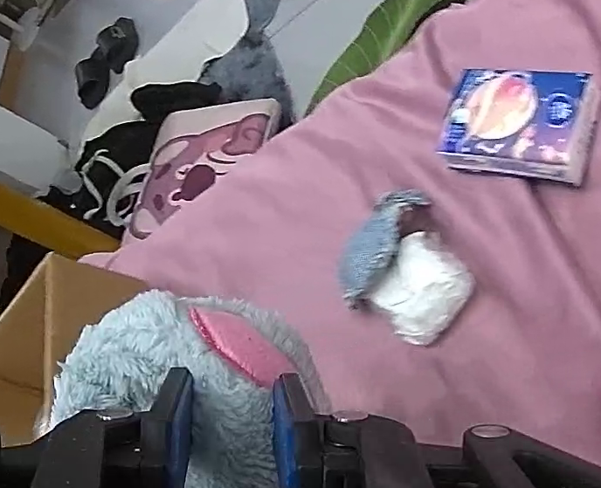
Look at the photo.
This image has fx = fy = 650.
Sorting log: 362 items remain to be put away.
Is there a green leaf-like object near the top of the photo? Yes, a green leaf-like object is visible near the top.
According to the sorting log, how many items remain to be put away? 362 items
what is distance of the point at (x=465, y=290) to the camera
Measure in mm. 273 millimetres.
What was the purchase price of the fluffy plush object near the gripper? The photo cannot show its price.
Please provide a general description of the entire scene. A gripper is positioned over a surface covered in pink fabric, with a fluffy pale blue object between its jaws and several other items lying on the fabric. A cardboard box stands at the left. The floor in the background holds assorted items, including a pair of dark slippers.
What distance separates the point at (x=474, y=416) from the camera, in mm? 258 millimetres.
